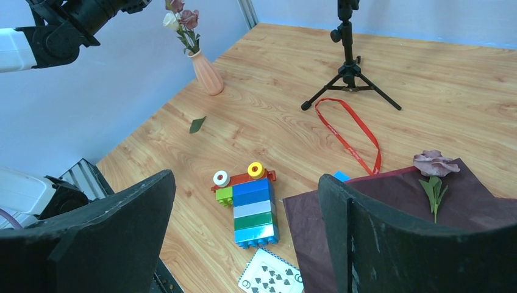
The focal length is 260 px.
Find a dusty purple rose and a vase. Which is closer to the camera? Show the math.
Dusty purple rose: pixel (433, 165), depth ≈ 36.4 cm
Vase: pixel (209, 77), depth ≈ 68.8 cm
Compare the depths: 36.4 < 68.8
Closer to the camera: dusty purple rose
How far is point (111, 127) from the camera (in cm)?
78.0
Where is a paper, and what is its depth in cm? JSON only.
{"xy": [272, 276], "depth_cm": 38.2}
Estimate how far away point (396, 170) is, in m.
0.419
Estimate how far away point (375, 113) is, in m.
0.503
